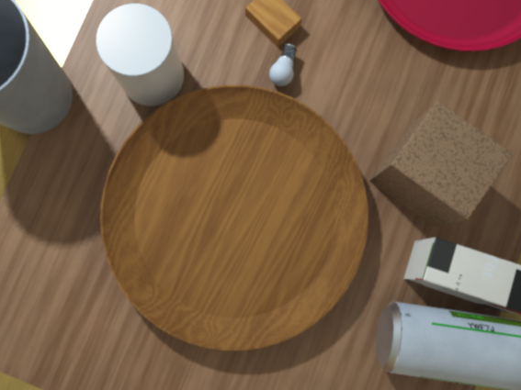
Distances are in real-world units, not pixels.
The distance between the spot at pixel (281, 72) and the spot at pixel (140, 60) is 117 mm.
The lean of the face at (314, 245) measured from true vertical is 90 deg.
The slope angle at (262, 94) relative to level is 49 deg.
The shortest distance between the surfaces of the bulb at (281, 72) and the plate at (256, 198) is 14 mm.
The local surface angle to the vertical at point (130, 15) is 90 deg.
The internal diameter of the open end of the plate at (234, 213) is 210 mm.
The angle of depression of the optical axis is 81 deg.
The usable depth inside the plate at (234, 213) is 19 mm.
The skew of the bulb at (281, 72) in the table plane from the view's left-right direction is 71 deg.
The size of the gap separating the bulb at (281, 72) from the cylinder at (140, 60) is 74 mm.
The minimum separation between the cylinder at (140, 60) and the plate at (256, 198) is 9 mm.
